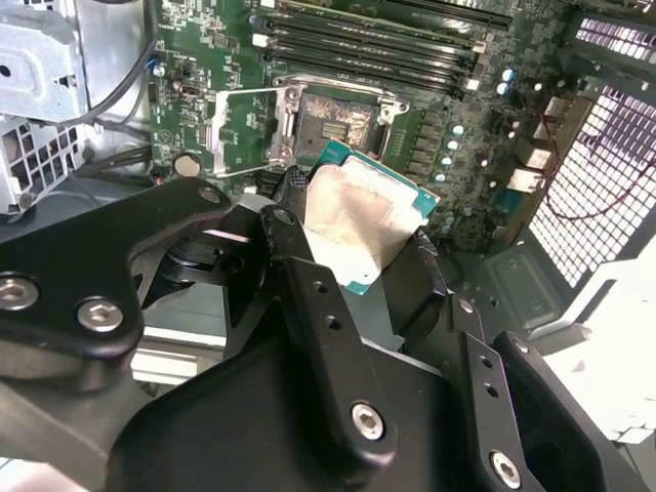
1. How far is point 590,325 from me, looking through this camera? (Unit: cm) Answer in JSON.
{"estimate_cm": 24.9}
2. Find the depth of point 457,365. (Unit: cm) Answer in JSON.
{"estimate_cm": 9.0}
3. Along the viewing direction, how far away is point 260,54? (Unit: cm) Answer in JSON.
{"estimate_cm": 27.1}
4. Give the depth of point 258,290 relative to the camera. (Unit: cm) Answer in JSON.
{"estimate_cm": 10.3}
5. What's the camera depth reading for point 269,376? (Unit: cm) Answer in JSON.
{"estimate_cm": 7.1}
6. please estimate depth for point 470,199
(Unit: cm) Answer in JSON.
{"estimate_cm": 35.0}
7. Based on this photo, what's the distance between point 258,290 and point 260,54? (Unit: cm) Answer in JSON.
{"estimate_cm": 21.9}
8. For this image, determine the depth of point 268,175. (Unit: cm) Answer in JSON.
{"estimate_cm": 33.7}
